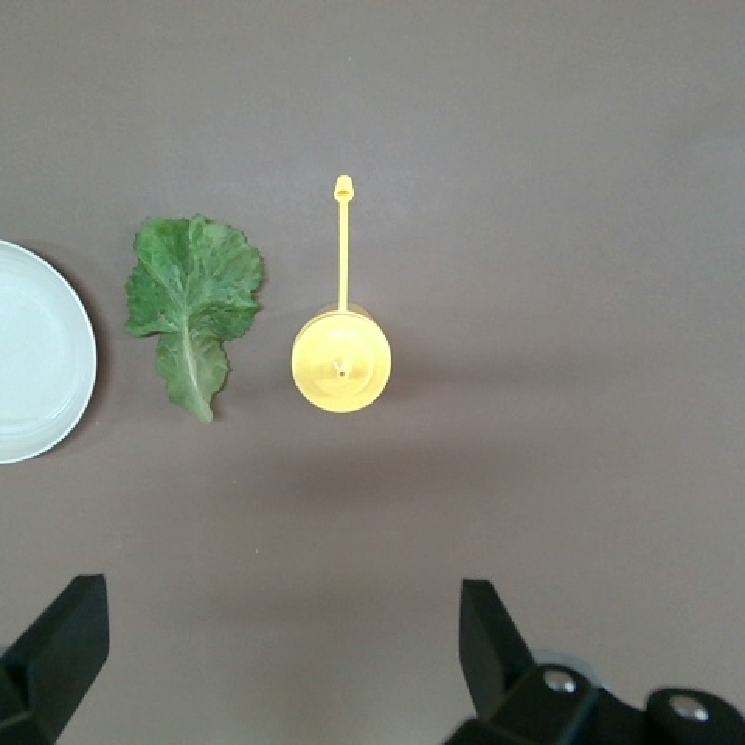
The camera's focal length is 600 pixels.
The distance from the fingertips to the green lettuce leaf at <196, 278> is 0.39 m.
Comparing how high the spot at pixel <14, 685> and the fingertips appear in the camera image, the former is lower.
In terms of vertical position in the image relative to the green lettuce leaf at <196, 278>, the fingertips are further down.
